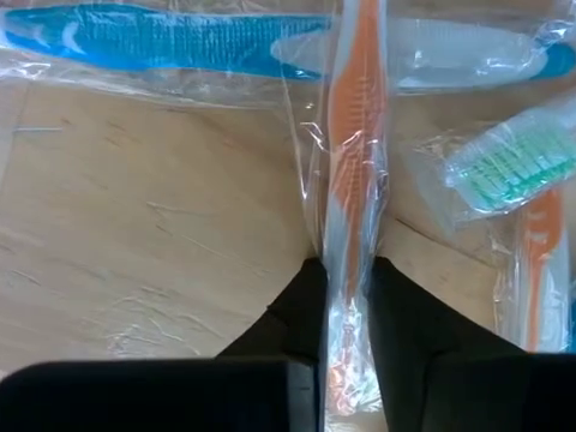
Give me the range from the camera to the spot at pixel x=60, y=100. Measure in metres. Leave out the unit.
0.085
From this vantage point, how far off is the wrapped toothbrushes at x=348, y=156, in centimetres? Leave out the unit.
9.4
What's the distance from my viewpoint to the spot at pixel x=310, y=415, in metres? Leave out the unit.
0.050
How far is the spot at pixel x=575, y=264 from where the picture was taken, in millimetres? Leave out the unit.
113
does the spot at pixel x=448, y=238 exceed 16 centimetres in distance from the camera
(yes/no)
No
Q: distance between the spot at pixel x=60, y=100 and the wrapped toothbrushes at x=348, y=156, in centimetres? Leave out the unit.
6.4
